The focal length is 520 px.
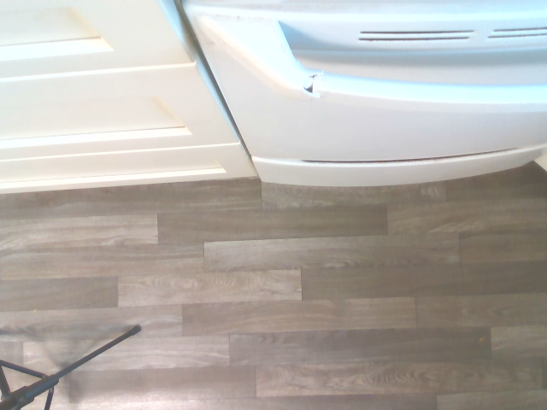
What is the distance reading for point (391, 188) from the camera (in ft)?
3.769
